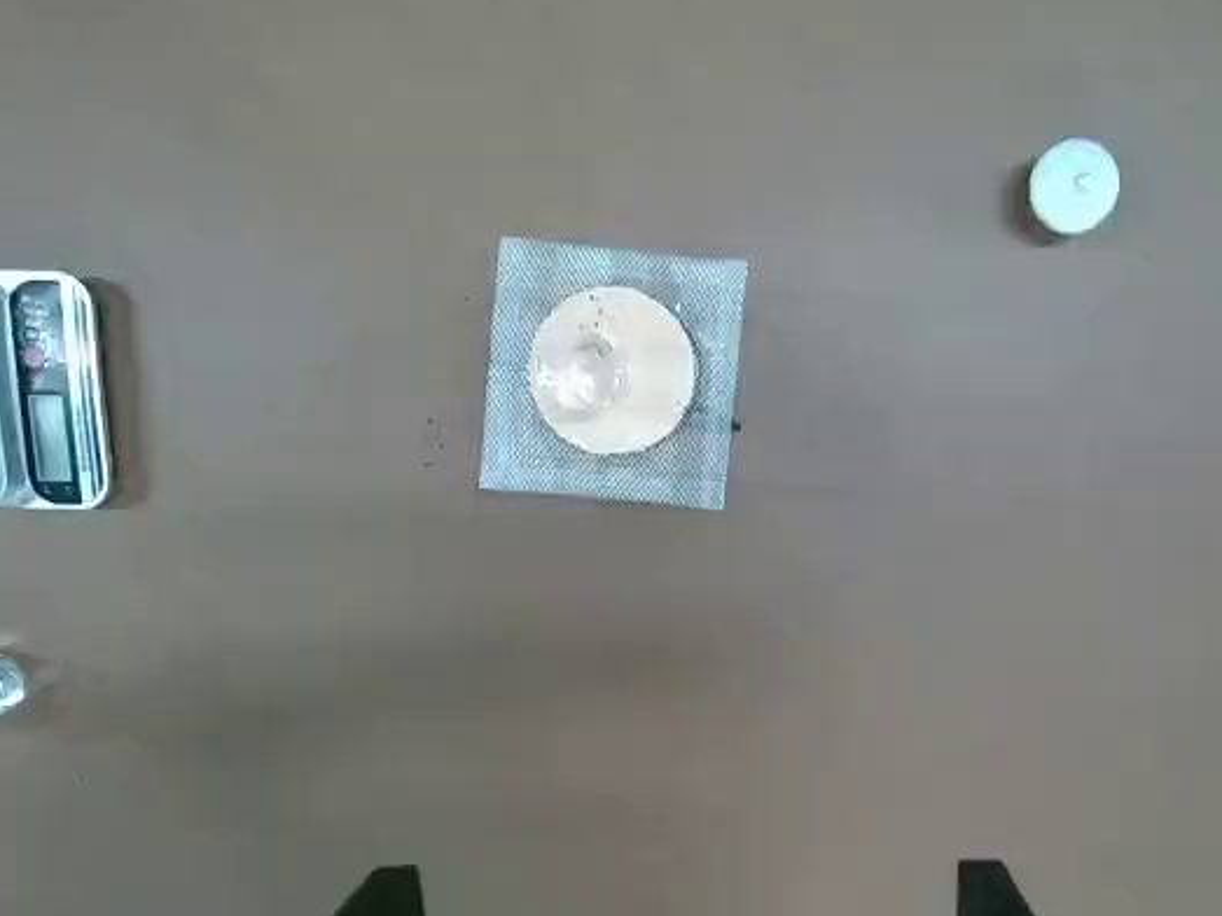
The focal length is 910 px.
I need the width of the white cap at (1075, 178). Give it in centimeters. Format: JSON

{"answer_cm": 5.0}

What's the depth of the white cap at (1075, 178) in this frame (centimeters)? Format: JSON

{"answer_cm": 51.9}

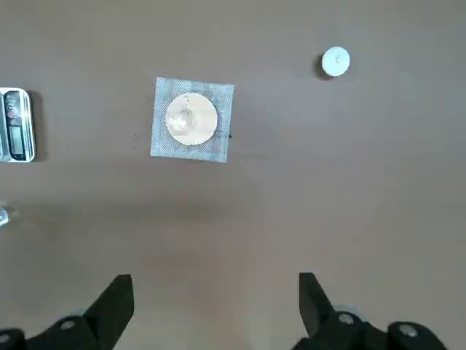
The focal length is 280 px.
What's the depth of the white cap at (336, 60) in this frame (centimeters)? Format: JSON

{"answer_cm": 51.9}

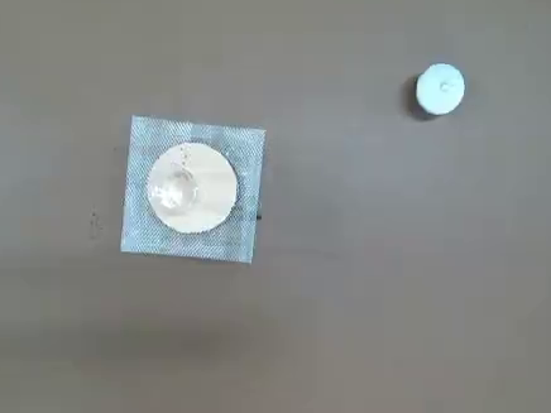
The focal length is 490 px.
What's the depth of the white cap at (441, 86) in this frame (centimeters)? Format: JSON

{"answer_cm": 52.3}

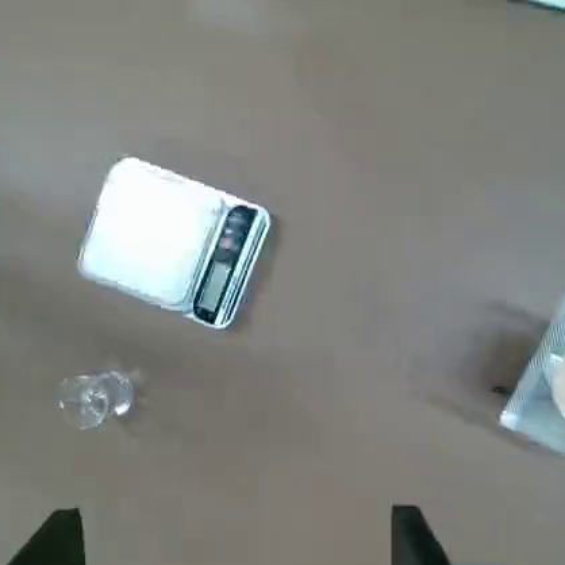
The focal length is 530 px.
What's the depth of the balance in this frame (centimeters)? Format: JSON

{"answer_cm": 59.5}

